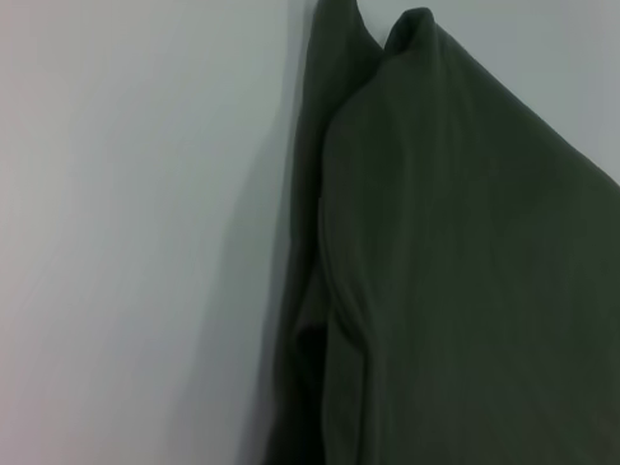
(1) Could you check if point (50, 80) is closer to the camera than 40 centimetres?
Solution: yep
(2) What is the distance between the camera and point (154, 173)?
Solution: 22.5 centimetres
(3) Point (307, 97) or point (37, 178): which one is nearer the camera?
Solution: point (37, 178)
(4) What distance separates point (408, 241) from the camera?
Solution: 28.7 centimetres
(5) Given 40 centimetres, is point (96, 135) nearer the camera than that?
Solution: yep
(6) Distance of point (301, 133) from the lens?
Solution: 28.1 centimetres
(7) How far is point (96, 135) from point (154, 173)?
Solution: 2.0 centimetres
